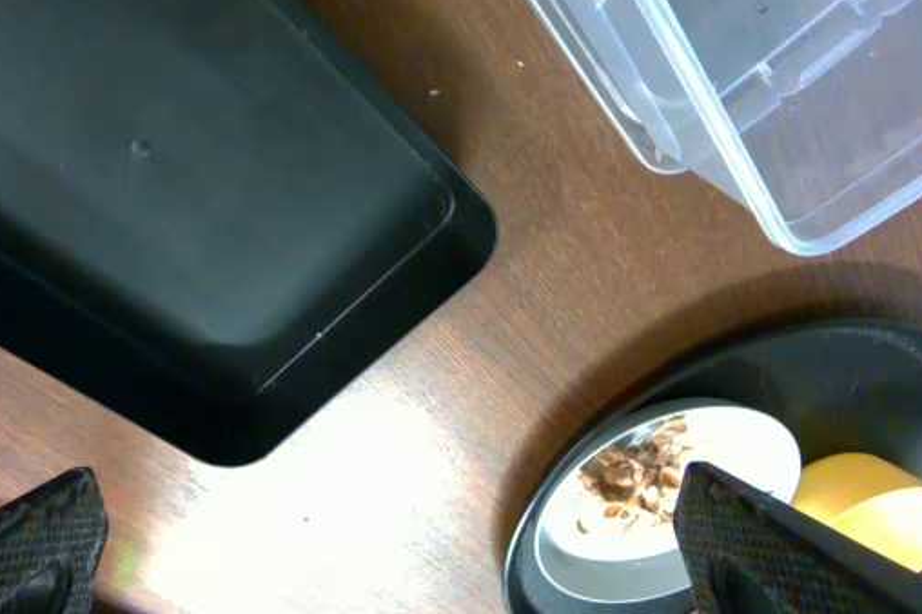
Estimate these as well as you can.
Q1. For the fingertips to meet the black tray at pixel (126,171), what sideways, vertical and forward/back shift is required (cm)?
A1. From the current fingertip position, the black tray at pixel (126,171) is reached by moving 12.1cm to the left, 0.4cm up and 18.8cm forward.

